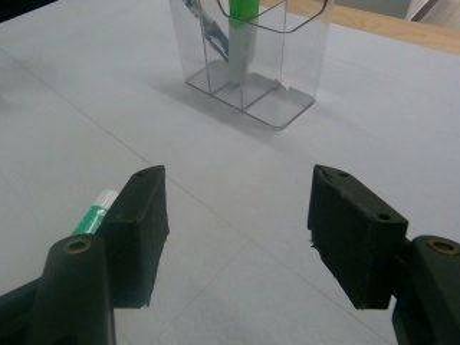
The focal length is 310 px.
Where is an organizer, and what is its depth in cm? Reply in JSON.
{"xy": [252, 46], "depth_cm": 22.9}
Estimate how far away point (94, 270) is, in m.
0.06
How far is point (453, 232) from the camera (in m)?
0.19
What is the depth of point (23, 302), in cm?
6.1
